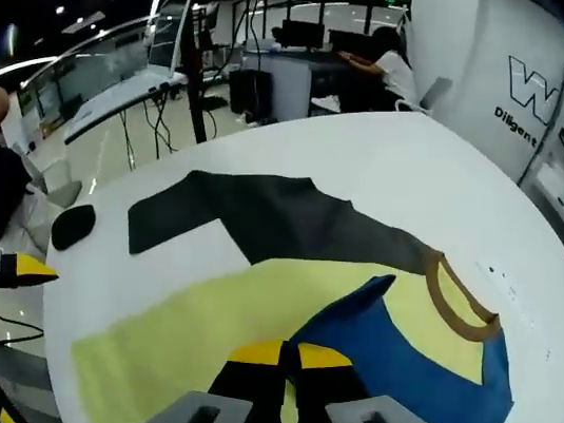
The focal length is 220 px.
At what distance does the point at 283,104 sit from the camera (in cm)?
202.7

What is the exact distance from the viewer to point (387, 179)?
337 millimetres

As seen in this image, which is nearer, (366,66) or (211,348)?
(211,348)

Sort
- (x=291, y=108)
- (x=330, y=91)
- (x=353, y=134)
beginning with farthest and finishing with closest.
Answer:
(x=291, y=108) → (x=330, y=91) → (x=353, y=134)

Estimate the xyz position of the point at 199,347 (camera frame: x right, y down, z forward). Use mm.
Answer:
(-71, 113, 153)

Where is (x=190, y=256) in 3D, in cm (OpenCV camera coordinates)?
(-9.8, 4.6, 22.0)

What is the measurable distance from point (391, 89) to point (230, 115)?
1.665 meters

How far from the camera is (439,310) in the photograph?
0.177m

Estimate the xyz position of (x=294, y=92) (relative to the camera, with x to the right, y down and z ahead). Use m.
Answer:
(0.108, -1.095, 1.827)

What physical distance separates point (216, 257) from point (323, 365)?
17.3 cm

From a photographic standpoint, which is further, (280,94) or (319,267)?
(280,94)

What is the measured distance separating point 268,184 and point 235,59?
4862mm

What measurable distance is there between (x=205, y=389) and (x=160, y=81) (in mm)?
467

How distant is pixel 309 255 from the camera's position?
223 millimetres

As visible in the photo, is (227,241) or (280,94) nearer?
(227,241)

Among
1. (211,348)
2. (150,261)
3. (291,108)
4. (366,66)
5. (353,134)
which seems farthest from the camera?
(291,108)

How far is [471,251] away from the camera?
239mm

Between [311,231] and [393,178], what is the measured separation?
0.201 m

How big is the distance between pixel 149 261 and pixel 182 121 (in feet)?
8.598

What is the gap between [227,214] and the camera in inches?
10.32

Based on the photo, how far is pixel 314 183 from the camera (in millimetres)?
316

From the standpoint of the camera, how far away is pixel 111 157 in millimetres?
1828

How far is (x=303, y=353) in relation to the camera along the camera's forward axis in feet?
0.265
